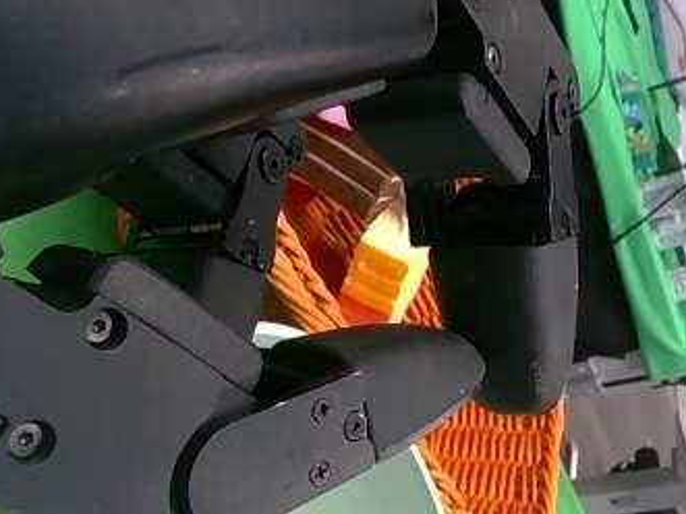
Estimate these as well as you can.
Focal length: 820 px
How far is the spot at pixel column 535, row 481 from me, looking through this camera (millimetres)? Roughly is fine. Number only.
431
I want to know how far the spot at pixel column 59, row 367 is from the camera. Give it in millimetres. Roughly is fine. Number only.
78
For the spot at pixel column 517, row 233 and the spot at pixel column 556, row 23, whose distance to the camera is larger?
spot at pixel column 556, row 23
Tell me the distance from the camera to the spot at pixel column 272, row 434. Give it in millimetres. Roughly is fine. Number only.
99
